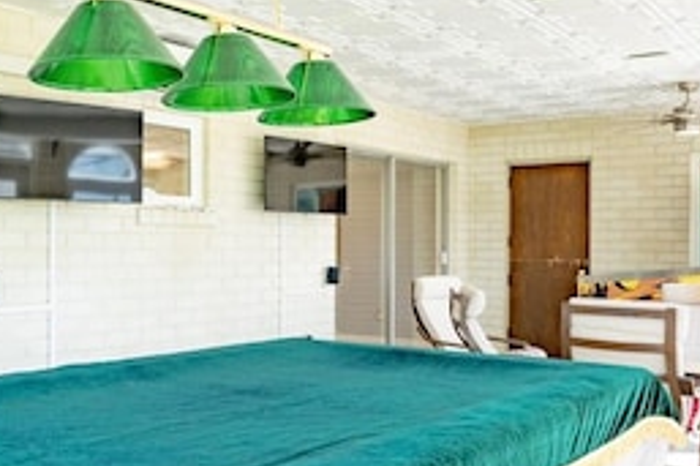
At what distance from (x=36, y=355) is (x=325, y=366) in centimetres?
218

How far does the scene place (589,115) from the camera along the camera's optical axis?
9294 mm

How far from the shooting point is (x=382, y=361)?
3738 mm

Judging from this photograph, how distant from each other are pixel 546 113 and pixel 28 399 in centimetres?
747

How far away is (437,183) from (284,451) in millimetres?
7992

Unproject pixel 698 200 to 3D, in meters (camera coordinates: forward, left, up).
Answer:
(8.90, -3.24, 0.31)

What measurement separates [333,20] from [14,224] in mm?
2320

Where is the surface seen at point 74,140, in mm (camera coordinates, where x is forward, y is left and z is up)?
(4809, 1674, 565)

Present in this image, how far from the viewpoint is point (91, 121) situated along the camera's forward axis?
16.1ft

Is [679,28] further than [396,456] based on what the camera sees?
Yes

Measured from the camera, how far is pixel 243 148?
653cm

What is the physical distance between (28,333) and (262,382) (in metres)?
2.34

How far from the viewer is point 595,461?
9.23ft

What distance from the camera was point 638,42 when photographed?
609cm

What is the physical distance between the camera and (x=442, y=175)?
9.83 metres

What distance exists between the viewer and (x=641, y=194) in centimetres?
920

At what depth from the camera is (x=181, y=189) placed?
5.90 m

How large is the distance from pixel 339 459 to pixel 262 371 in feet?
4.78

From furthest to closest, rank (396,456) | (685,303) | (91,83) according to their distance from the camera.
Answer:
1. (685,303)
2. (91,83)
3. (396,456)

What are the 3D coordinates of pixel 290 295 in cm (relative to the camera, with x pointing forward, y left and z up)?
(706, 54, -53)

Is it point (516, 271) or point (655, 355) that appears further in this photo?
point (516, 271)

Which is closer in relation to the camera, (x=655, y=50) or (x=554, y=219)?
(x=655, y=50)

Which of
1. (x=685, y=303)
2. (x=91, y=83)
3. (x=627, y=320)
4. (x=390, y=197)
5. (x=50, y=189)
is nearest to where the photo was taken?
(x=91, y=83)
